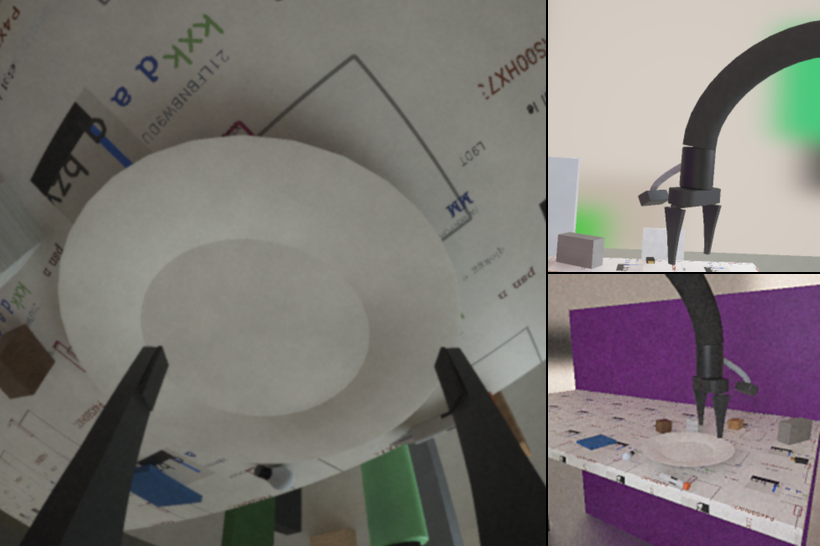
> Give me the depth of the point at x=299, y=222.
15.5 cm
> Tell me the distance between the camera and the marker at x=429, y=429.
22.7 cm
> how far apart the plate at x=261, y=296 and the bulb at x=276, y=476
18.1 cm
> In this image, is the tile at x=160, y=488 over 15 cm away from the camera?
Yes
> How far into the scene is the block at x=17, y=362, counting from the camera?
19.5 cm
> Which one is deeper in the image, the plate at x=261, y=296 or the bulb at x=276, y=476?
The bulb
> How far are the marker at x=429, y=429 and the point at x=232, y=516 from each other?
133.3 cm
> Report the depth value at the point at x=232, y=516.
118.4 cm
